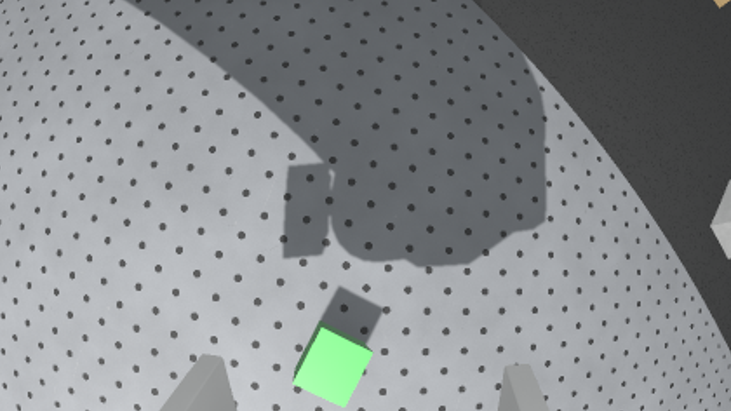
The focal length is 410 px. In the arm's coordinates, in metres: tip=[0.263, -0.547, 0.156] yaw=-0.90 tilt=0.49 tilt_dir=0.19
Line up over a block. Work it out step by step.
Block: pixel (331, 364)
Spot straight below the gripper: (339, 350)
Error right in the image ≈ -0.003 m
Error up in the image ≈ -0.008 m
Image right, in the arm's axes = (cos(yaw), sin(yaw)) = (cos(-0.90), sin(-0.90)) = (0.622, -0.783)
Image up, in the arm's axes = (-sin(yaw), cos(yaw)) = (0.783, 0.622)
Move = error right · image right + error up · image up = -0.003 · (0.622, -0.783) + (-0.008) · (0.783, 0.622) = (-0.008, -0.003) m
Target = tip + move = (0.263, -0.547) + (-0.008, -0.003) = (0.255, -0.550) m
Distance to move = √((-0.008)² + (-0.003)²) = 0.009 m
Lined up before the move (within 0.02 m)? 0.009 < 0.02, so yes
